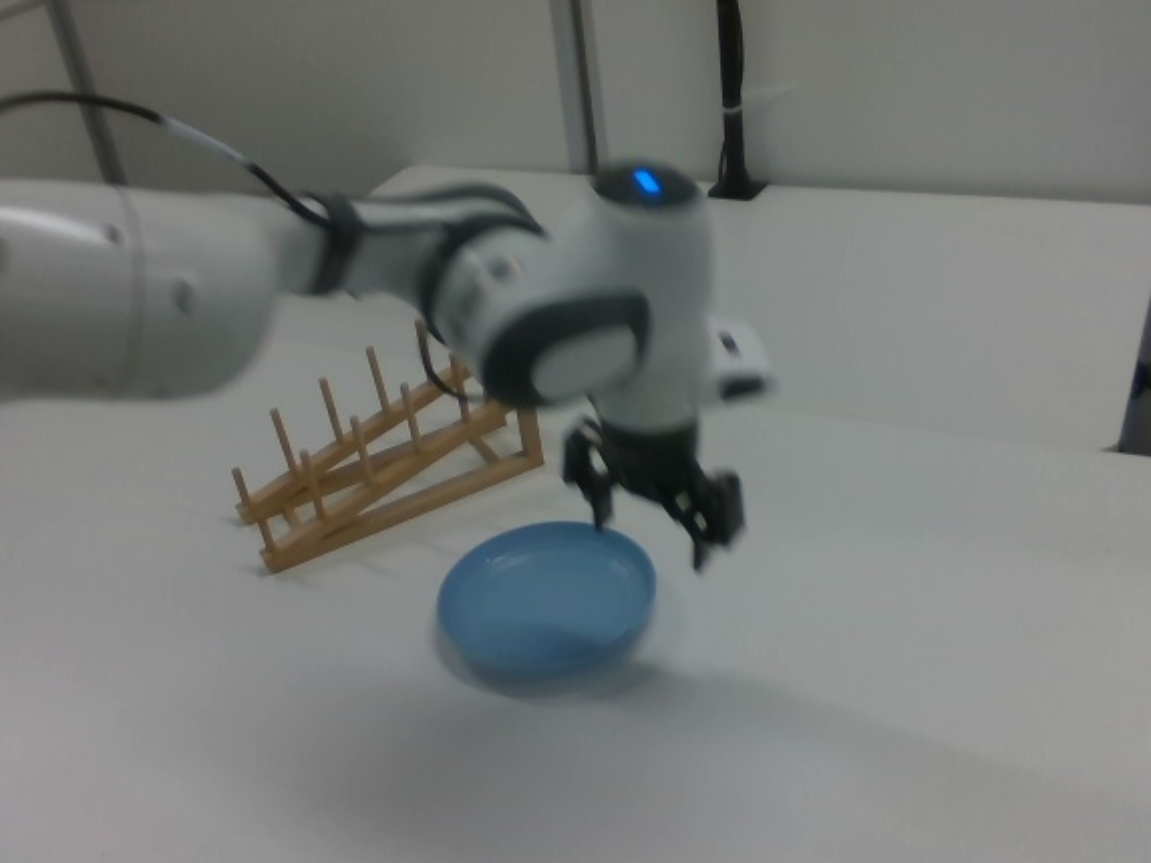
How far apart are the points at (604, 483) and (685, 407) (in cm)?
13.3
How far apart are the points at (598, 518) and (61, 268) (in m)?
0.522
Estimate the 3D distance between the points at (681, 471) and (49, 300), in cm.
46.7
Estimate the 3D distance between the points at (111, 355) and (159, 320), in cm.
2.8
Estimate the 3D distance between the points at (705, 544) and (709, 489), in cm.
5.3
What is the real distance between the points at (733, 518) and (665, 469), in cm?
7.2
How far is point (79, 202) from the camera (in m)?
0.575
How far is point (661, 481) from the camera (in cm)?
90.8
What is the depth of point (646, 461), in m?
0.866
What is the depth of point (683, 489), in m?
0.900
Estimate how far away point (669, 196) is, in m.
0.726
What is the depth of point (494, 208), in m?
0.784
